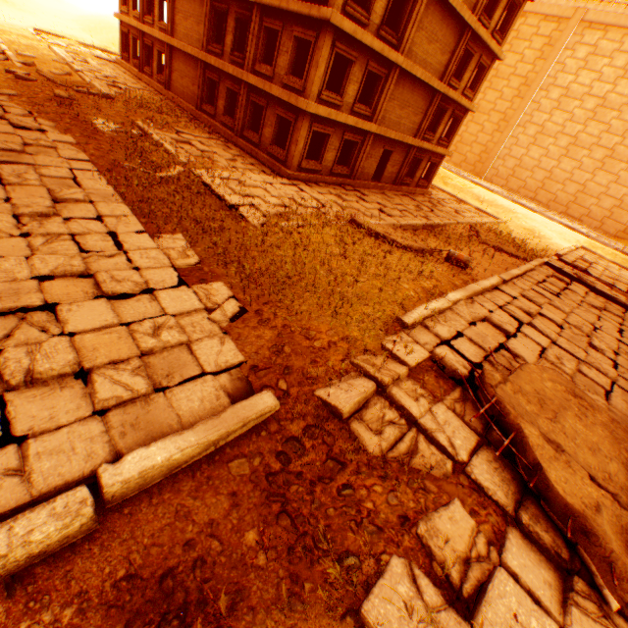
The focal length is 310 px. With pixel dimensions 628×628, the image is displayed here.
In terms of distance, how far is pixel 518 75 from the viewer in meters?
39.5

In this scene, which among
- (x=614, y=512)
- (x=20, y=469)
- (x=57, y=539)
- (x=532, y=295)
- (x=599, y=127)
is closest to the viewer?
(x=57, y=539)

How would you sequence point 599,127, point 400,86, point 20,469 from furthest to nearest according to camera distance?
1. point 599,127
2. point 400,86
3. point 20,469

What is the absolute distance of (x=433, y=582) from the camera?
3516 millimetres

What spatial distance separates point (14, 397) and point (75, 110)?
15380mm

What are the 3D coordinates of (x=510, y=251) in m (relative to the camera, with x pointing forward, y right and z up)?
(18.22, 11.42, 3.62)

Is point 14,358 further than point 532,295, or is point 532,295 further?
point 532,295

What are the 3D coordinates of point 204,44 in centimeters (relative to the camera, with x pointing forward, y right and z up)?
(1864, -650, 1599)

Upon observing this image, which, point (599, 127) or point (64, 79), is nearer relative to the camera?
point (64, 79)

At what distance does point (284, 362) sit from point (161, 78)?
27512 millimetres

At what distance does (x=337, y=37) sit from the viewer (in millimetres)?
13328

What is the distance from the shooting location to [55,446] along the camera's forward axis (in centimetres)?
386

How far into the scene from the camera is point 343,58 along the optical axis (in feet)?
46.5

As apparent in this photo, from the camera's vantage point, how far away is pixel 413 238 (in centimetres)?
1268

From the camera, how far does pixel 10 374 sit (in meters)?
4.29

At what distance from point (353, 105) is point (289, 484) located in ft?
57.7

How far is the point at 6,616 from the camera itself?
2.86 metres

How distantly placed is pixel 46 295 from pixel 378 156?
1917 centimetres

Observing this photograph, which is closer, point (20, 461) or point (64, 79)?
point (20, 461)

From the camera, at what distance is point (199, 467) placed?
4.39 metres

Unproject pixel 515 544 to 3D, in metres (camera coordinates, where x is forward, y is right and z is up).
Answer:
(4.08, 2.62, -2.99)

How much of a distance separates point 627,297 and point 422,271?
683 inches

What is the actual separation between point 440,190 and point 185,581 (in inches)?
1330
